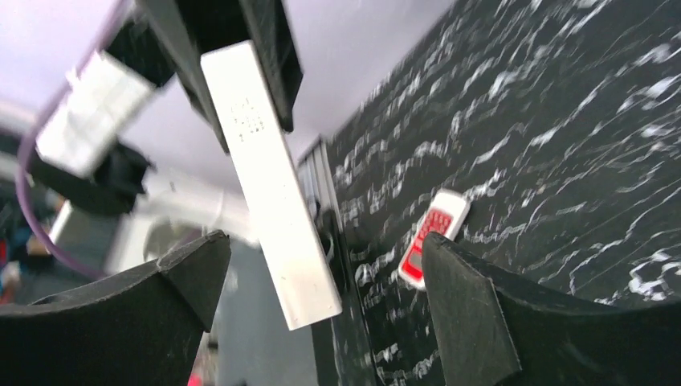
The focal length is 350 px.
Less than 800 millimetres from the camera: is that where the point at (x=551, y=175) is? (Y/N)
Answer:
Y
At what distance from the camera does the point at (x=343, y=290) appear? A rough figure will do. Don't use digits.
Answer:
Five hundred ninety-five millimetres
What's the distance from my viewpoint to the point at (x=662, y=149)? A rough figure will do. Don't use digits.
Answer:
Three hundred twenty-two millimetres
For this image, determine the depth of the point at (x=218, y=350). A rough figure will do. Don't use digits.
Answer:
Eight hundred seventy-five millimetres
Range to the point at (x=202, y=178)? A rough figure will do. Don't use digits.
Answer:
Eight hundred seventy-nine millimetres
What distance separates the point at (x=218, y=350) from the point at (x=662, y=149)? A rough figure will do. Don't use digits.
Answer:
Nine hundred twenty-nine millimetres
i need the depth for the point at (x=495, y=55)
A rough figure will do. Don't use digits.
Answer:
Five hundred twenty-nine millimetres
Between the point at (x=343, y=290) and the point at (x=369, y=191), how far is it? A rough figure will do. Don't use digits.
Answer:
One hundred eighty-two millimetres
